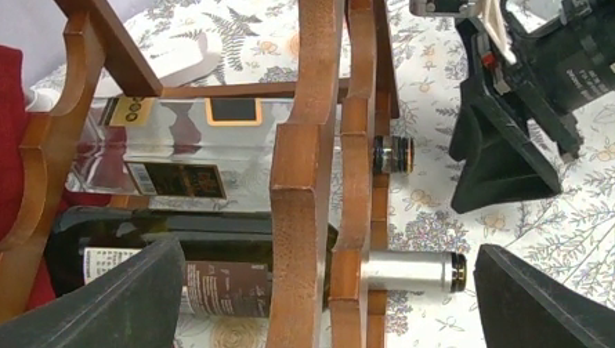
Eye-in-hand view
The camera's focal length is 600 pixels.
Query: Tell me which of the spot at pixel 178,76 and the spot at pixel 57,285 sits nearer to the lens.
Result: The spot at pixel 57,285.
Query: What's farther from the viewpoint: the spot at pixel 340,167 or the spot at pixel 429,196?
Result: The spot at pixel 429,196.
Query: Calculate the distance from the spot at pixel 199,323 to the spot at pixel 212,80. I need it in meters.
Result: 0.245 m.
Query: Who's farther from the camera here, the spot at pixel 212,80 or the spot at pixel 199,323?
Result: The spot at pixel 212,80.
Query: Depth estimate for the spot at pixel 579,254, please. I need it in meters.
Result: 0.421 m.
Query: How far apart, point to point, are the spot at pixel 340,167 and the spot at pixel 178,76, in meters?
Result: 0.280 m.
